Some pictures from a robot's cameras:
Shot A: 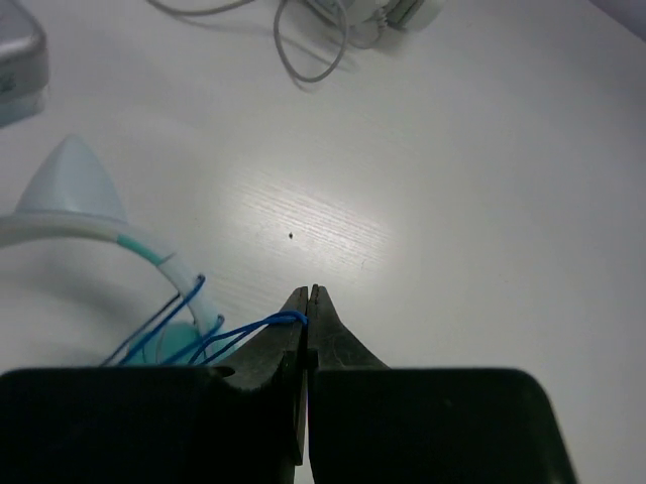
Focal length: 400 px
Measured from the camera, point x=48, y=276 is 28 centimeters away.
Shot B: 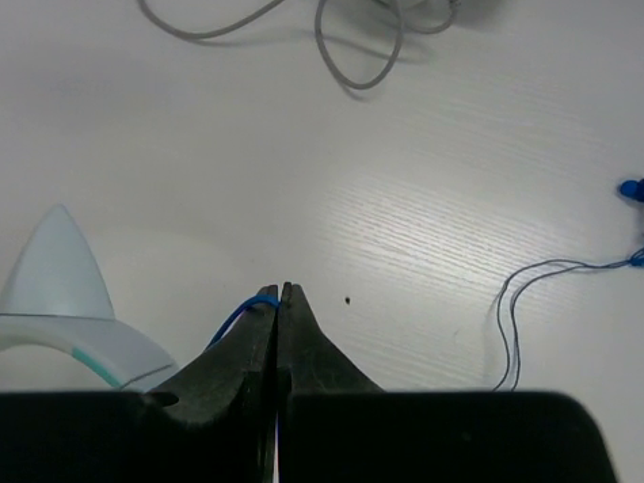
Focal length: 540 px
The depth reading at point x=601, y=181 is 37 centimeters.
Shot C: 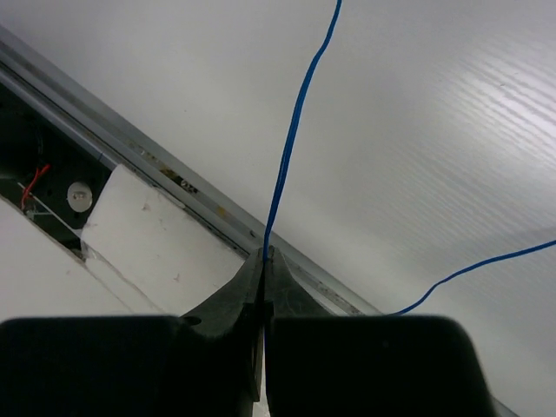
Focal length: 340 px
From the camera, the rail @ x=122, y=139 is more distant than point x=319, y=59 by 6 centimeters.
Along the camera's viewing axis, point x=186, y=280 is 30 centimeters out.
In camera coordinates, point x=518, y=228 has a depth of 23 centimeters.
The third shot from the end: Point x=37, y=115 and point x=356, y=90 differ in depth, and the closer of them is point x=37, y=115.
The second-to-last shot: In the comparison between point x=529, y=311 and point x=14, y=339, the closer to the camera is point x=14, y=339.
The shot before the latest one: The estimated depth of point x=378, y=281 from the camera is 35 centimeters.
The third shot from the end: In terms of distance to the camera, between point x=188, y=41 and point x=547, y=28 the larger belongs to point x=547, y=28.
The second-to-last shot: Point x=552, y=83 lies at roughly 38 centimeters from the camera.
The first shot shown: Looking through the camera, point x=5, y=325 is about 27 centimeters away.
